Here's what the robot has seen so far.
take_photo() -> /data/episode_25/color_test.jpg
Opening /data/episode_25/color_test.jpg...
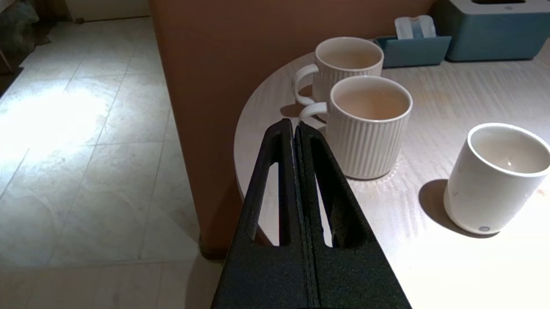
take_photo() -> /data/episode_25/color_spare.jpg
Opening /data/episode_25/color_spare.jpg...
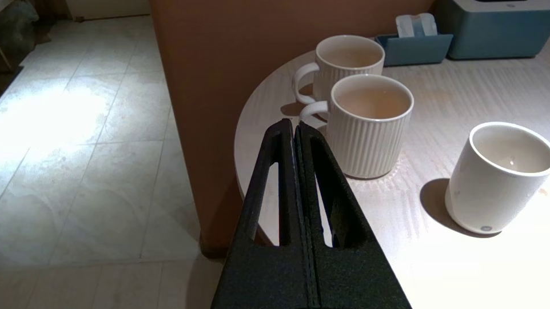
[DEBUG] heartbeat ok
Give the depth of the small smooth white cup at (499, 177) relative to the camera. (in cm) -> The distance from the camera to the small smooth white cup at (499, 177) is 32.9 centimeters.
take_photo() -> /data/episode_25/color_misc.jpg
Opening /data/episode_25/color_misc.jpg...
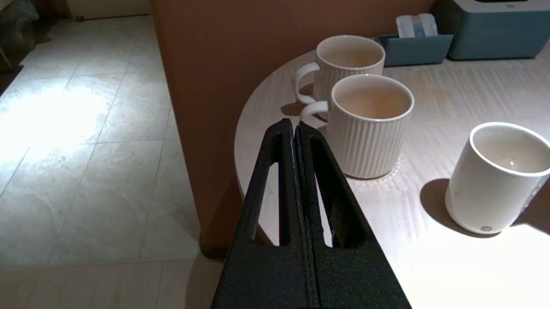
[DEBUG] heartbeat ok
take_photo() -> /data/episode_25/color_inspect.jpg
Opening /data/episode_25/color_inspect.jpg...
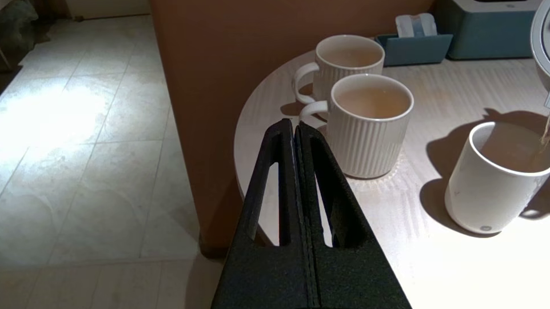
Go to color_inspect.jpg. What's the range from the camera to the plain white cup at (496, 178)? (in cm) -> The camera depth at the plain white cup at (496, 178) is 33.2 centimeters.
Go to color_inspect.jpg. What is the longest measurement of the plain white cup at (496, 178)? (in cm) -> The physical length of the plain white cup at (496, 178) comes to roughly 11.9 centimeters.
